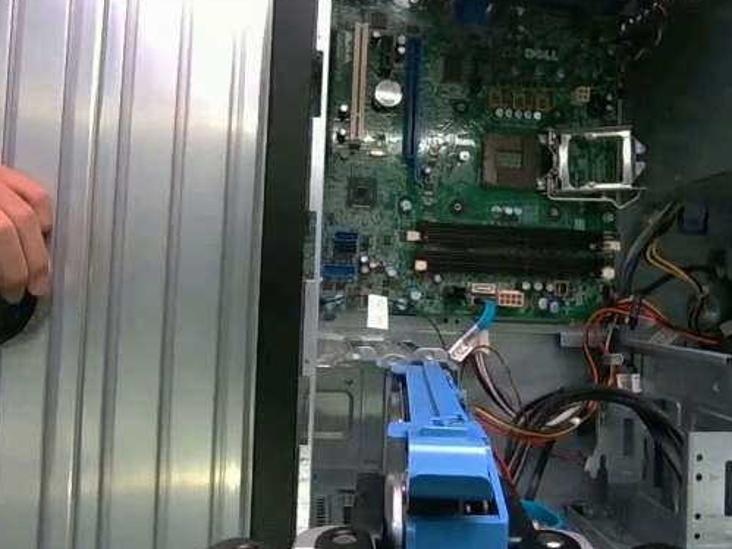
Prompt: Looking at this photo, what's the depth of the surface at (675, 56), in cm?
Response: 38.0 cm

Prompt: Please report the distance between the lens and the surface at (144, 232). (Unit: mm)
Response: 433 mm

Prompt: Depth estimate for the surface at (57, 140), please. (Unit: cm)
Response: 43.1 cm

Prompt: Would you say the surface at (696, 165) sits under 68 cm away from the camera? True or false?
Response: true

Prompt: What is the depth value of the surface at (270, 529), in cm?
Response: 26.2 cm

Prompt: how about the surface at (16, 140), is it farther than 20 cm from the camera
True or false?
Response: true

